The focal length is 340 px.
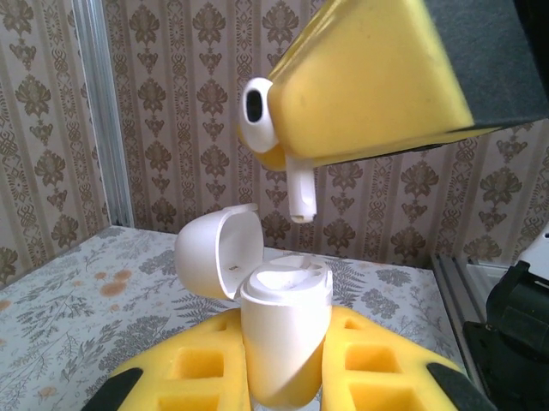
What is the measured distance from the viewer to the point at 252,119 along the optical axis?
0.070 meters

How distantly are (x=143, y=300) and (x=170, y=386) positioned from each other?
20.54 inches

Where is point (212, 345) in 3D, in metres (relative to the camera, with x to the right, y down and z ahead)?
(-0.013, 0.029, 0.069)

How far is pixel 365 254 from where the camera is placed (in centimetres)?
71.9

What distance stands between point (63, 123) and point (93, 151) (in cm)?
9.3

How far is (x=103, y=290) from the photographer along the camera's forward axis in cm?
54.7

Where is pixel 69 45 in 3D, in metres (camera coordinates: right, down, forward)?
(-0.414, -0.319, 0.657)

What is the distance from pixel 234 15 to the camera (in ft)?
2.040

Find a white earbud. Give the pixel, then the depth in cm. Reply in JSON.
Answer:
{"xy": [262, 116], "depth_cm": 6.9}

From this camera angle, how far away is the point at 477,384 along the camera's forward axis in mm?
387

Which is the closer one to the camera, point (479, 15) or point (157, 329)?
point (479, 15)

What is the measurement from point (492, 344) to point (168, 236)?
0.611 meters

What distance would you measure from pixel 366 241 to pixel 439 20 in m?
0.676

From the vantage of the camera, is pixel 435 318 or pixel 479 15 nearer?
pixel 479 15

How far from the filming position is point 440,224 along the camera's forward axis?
65.8 centimetres

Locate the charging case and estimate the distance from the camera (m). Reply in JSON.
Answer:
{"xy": [283, 330], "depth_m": 0.068}

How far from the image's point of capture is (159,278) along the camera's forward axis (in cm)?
58.6

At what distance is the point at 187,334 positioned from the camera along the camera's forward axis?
73 mm

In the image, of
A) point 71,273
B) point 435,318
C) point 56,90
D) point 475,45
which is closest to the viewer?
point 475,45
